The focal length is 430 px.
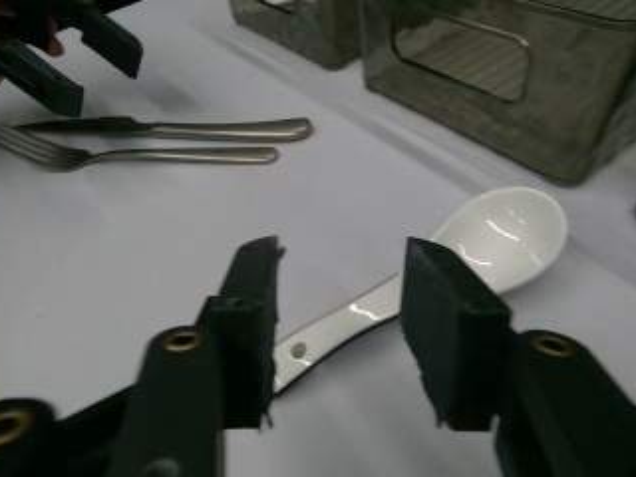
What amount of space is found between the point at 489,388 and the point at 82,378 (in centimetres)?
16.6

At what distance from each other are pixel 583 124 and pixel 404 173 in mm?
80

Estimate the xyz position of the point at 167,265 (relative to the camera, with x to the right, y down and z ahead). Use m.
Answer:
(-0.074, 0.013, 0.210)

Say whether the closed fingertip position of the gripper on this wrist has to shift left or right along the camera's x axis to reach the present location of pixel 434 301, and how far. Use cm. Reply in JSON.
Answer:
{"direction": "right", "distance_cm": 1.8}

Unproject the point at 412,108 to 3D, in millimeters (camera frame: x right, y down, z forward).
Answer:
(56, -78, 260)

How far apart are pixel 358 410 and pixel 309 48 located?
25.9 cm

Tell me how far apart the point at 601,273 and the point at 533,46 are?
9.6cm

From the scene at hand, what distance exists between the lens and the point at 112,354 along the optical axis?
0.180 m

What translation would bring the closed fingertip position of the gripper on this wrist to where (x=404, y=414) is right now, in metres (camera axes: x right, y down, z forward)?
(0.026, 0.054, 0.037)

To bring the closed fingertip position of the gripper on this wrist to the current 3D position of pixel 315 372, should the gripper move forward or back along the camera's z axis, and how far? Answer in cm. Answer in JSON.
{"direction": "forward", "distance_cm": 5.1}

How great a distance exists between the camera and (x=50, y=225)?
243mm

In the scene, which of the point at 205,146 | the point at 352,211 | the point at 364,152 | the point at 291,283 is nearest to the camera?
the point at 291,283

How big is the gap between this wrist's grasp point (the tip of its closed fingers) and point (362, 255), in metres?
0.086

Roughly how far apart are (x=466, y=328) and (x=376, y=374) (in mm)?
96

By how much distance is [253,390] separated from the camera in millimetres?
74

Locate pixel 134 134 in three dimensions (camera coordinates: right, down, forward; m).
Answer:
(-0.126, -0.072, 0.290)

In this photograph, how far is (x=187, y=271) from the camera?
8.10 inches

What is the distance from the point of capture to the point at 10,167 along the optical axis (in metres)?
0.291

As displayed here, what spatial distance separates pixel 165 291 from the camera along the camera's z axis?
200mm

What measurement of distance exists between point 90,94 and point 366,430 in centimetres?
33.6

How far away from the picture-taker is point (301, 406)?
156 millimetres

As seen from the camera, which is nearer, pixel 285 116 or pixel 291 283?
pixel 291 283

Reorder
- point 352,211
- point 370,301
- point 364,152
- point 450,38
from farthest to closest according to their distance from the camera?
1. point 450,38
2. point 364,152
3. point 352,211
4. point 370,301

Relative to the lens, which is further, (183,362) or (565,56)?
(565,56)

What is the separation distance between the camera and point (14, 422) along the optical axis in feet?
0.182

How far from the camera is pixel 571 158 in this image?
7.80 inches
